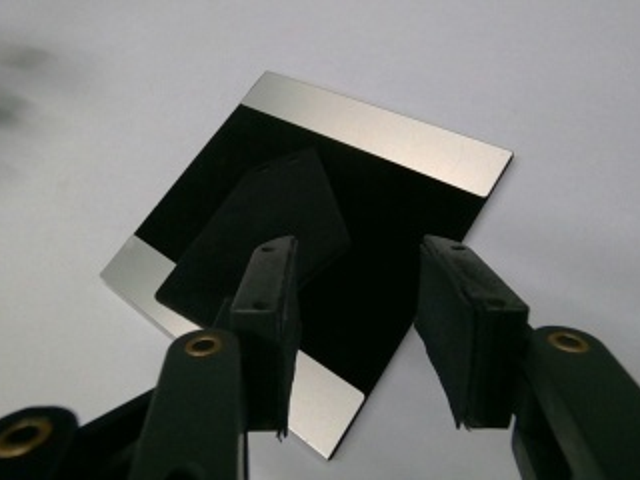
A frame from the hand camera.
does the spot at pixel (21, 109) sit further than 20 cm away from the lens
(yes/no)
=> yes
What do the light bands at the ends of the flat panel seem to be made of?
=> Brushed metal, or something with a metallic finish
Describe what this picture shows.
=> Two dark gripper fingers hover over a flat, four-sided black panel with silver bands at two opposite ends and a thin dark piece on top, lying on a plain pale surface.
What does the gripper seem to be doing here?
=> Reaching toward a flat panel, perhaps to pick something up
